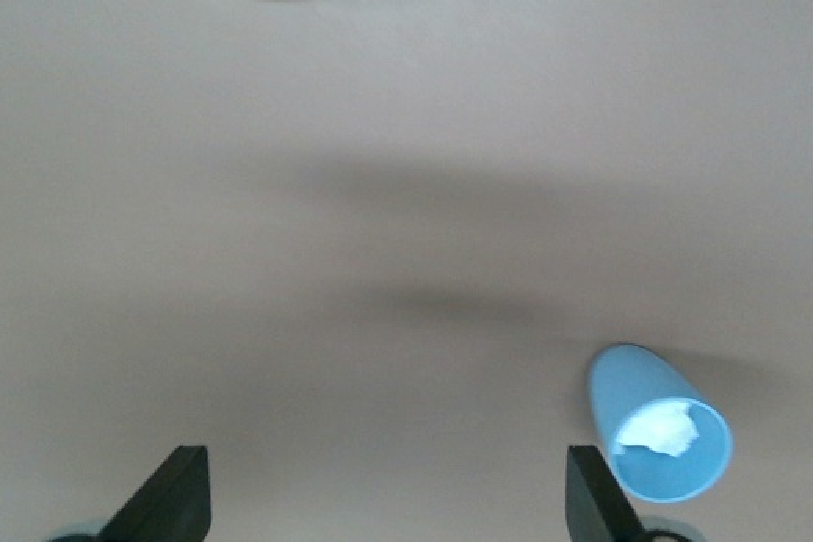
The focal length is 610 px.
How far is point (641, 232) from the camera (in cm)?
46.1
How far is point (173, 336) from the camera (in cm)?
48.1
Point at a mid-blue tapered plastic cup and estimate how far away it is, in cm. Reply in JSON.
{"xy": [633, 379], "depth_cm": 41.9}
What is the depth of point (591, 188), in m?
0.45
